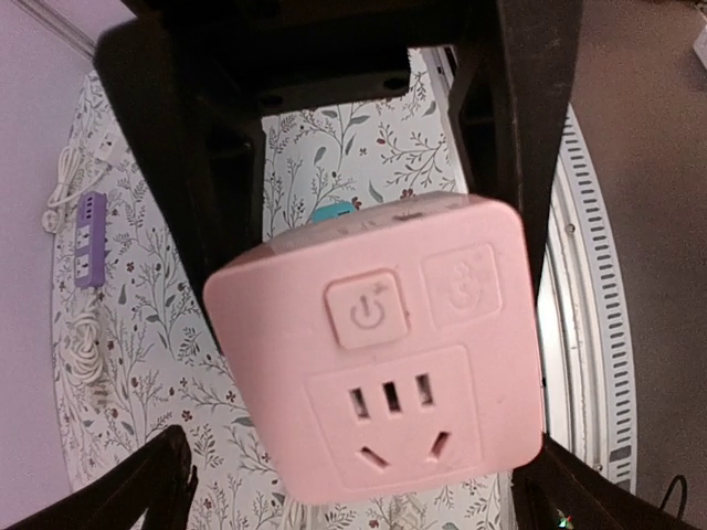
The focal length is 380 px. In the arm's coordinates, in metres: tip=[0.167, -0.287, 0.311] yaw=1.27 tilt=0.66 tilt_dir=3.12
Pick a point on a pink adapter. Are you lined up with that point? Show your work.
Pink adapter: pixel (373, 328)
Spot straight below the gripper: (351, 454)
Offset right in the image ≈ 0.011 m
Offset up in the image ≈ 0.034 m
Image right, in the arm's axes = (cos(yaw), sin(yaw)) = (cos(1.27), sin(1.27)) = (0.296, 0.955)
Image up, in the arm's axes = (-sin(yaw), cos(yaw)) = (-0.955, 0.296)
Move = offset right × image right + offset up × image up = 0.011 × (0.296, 0.955) + 0.034 × (-0.955, 0.296) = (-0.029, 0.021) m
Target = tip + move = (0.167, -0.287) + (-0.029, 0.021) = (0.138, -0.266) m
Distance to move = √((-0.029)² + 0.021²) = 0.036 m
Lined up (within 0.02 m)? 0.036 ≥ 0.02, so no
